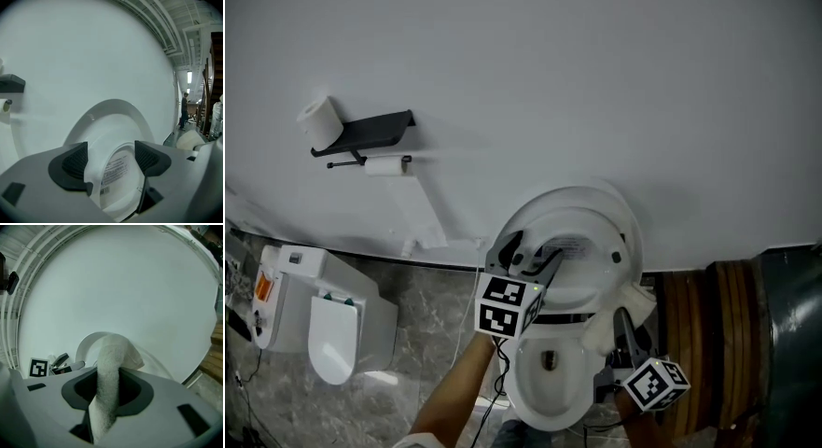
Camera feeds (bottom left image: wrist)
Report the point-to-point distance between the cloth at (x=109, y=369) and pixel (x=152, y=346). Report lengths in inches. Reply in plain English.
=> Estimated: 16.0 inches.
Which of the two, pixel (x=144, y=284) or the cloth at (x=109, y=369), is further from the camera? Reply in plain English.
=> Pixel (x=144, y=284) is further away.
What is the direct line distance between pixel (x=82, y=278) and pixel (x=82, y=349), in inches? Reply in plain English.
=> roughly 22.7 inches
